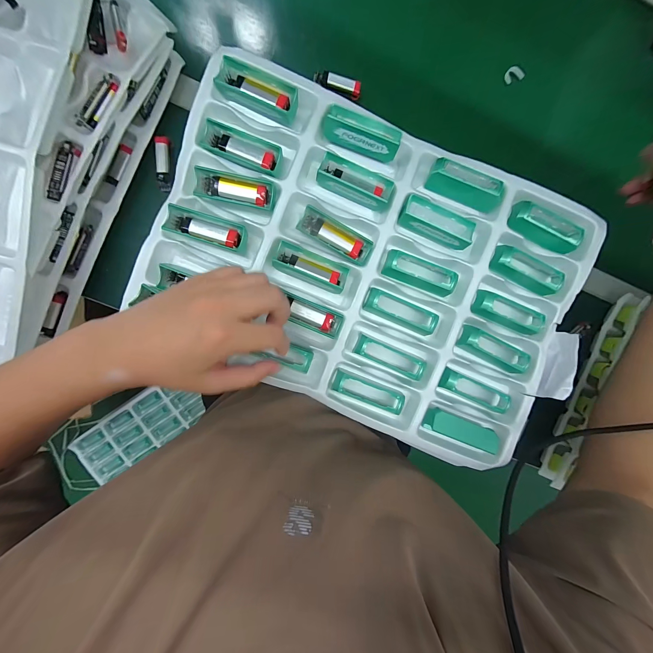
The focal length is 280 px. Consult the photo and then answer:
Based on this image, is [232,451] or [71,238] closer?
[232,451]

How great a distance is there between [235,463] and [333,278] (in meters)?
0.20

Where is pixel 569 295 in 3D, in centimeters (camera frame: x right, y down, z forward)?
(27.5, -3.5, 31.2)

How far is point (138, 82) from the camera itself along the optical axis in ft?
1.11

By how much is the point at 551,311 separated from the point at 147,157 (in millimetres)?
546

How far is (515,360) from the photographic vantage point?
330mm

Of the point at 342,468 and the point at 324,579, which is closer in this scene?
the point at 324,579

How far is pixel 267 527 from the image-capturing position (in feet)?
0.63

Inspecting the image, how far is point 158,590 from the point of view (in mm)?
151

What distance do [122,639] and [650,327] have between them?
1.627 ft

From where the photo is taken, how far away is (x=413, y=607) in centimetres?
17.4

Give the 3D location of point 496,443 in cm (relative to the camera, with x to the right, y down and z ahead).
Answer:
(19.0, 13.0, 30.7)

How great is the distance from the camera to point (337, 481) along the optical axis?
256mm

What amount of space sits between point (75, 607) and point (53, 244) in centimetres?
37.3

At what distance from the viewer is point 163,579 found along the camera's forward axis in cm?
15.6

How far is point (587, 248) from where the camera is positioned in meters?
0.31

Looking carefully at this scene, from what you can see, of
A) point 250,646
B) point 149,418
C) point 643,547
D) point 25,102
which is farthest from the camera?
point 149,418

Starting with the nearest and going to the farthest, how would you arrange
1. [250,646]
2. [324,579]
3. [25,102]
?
[250,646] → [324,579] → [25,102]

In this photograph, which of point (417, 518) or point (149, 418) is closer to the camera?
point (417, 518)

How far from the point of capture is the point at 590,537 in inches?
8.97

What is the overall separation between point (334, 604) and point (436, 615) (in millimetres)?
71

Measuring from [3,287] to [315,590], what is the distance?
1.459 ft

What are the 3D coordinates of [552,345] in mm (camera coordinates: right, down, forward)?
(262, 22, 319)
